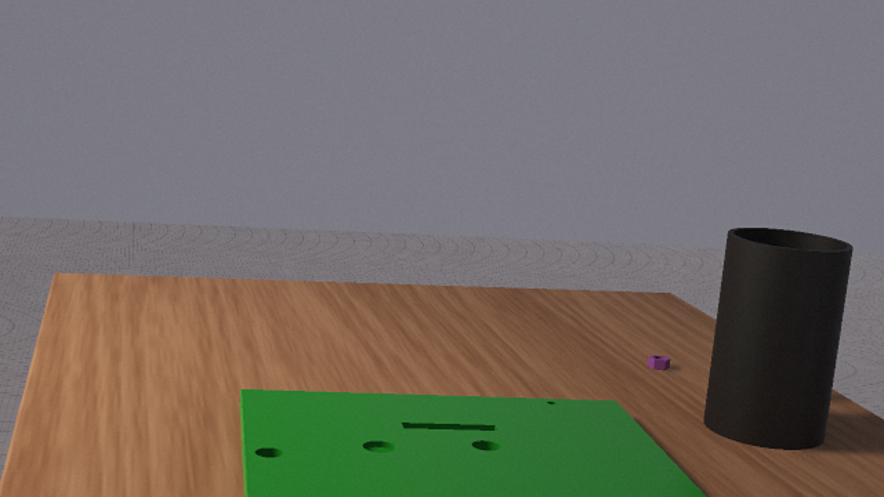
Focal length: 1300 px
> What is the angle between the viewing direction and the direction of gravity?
79 deg.
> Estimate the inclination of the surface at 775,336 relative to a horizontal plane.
90 deg.
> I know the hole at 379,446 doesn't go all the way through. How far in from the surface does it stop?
0.3 cm.
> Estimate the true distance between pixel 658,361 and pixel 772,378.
15.5 cm.
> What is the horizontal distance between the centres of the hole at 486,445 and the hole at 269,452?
11.3 cm.
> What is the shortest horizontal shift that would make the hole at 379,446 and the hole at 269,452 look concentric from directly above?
5.7 cm.
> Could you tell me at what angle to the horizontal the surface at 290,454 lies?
1 deg.
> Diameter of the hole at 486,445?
1.5 cm.
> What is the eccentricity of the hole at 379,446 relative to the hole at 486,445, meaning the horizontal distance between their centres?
5.6 cm.
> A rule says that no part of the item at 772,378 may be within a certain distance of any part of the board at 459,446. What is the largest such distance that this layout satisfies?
5.2 cm.
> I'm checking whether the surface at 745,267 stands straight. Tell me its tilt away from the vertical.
0 deg.
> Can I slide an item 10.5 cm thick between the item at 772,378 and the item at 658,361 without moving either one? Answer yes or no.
No.
